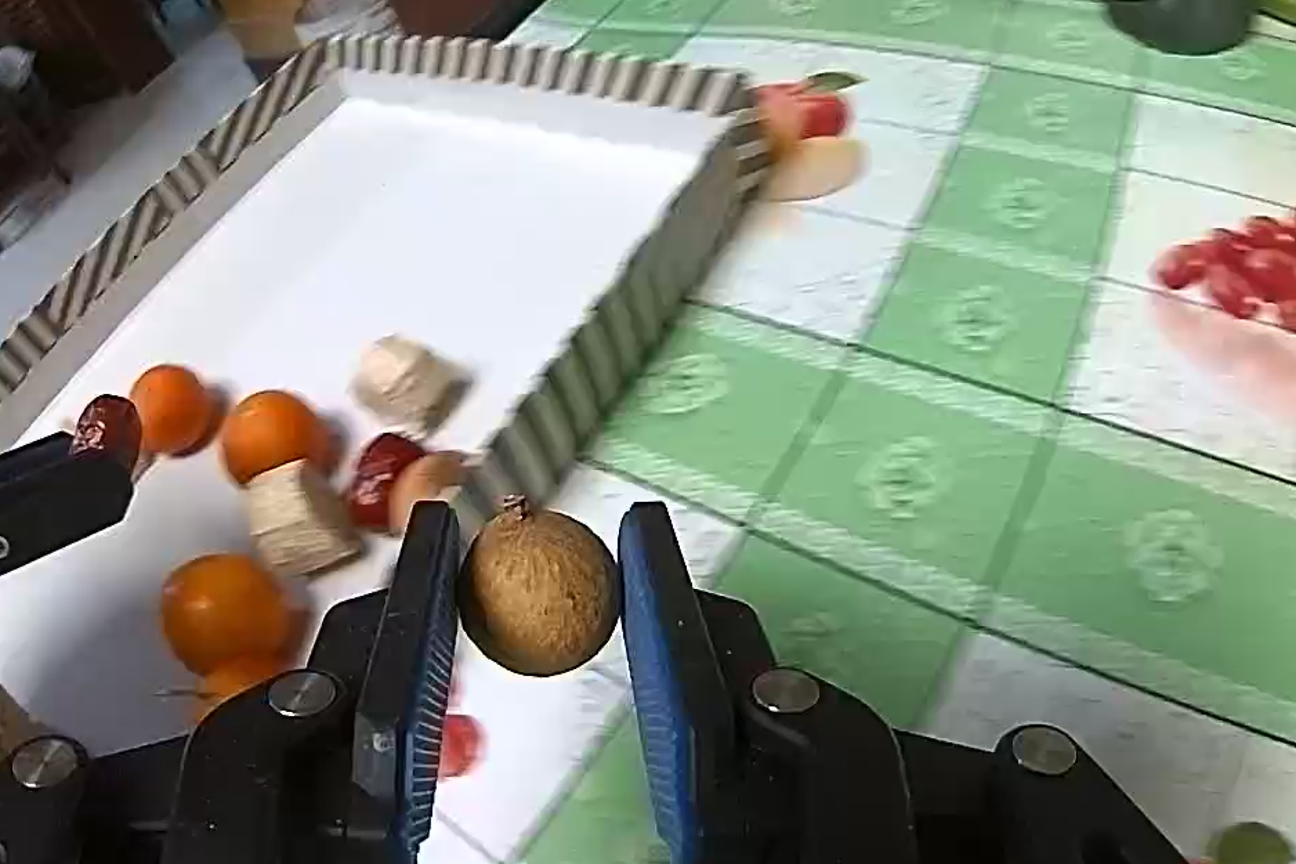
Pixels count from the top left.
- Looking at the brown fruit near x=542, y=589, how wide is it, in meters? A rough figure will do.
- approx. 0.02 m
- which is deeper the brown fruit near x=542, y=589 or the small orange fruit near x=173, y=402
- the small orange fruit
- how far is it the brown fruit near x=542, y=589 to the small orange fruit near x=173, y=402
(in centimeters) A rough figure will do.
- approx. 20 cm
